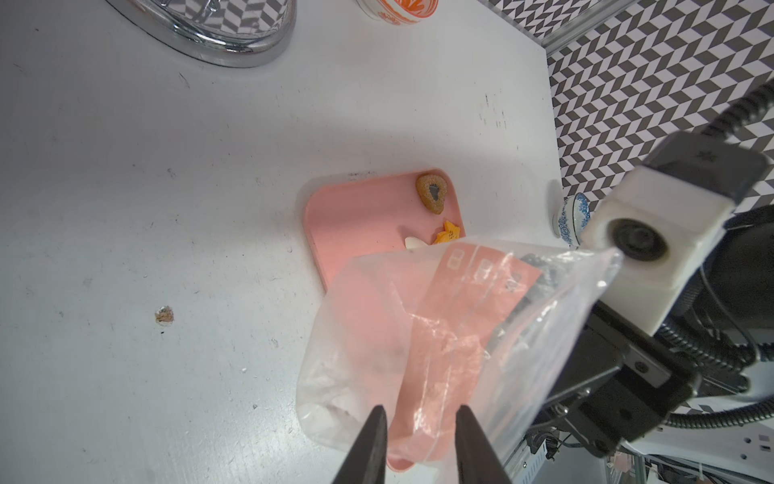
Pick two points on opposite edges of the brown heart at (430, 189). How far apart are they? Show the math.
Physical size ≈ 4.8 cm
Edge pixels: (427, 208), (433, 173)
Apparent size = √((433 − 427)² + (208 − 173)²) = 36 px
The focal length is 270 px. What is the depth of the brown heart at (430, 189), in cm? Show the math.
Distance = focal length × physical size ÷ apparent size = 270 × 4.8 ÷ 36 = 36.0 cm
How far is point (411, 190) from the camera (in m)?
0.363
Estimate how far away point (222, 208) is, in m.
0.226
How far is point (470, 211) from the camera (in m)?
0.450
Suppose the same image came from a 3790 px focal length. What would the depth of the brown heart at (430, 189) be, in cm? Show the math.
Distance = focal length × physical size ÷ apparent size = 3790 × 4.8 ÷ 36 = 505.3 cm
